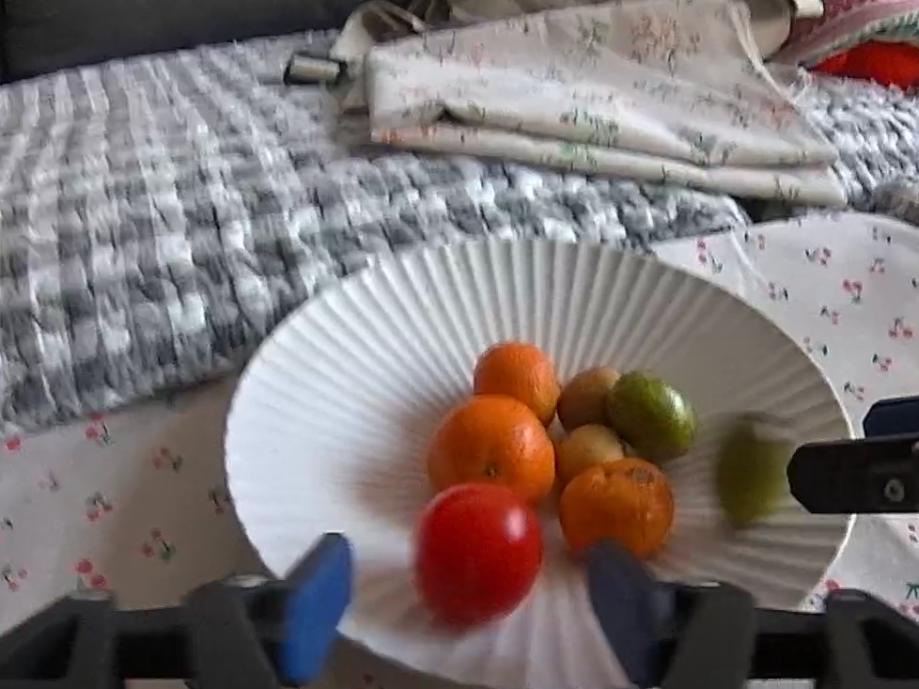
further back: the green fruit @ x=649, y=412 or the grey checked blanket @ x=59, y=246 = grey checked blanket
